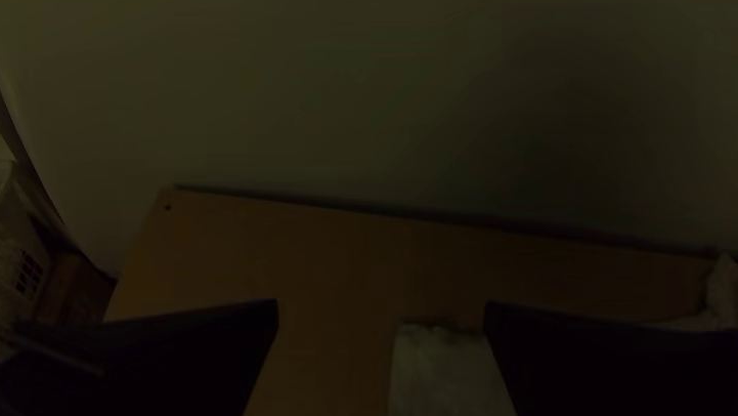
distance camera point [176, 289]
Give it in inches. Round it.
12 inches, roughly.
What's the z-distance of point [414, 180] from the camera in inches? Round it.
Somewhere near 14 inches.
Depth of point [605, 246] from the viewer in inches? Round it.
Around 14 inches.
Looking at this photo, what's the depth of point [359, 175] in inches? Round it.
14 inches.
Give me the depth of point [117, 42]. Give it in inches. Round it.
It's 10 inches away.
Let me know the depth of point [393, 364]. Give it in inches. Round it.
The depth is 11 inches.
